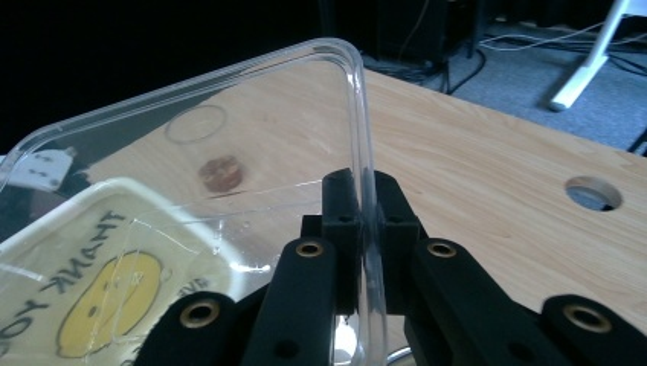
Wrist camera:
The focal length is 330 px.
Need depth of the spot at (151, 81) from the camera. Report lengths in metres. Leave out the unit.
1.15
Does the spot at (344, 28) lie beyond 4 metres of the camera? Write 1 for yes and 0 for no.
0
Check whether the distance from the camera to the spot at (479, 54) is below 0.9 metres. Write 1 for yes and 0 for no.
0
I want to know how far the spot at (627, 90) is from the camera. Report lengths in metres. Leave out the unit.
1.38
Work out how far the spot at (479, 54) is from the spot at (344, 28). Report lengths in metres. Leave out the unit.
0.77
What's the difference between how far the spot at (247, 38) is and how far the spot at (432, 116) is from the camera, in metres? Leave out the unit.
0.88
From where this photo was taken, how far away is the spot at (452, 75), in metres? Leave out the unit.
1.65
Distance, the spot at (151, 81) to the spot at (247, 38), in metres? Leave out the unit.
0.42
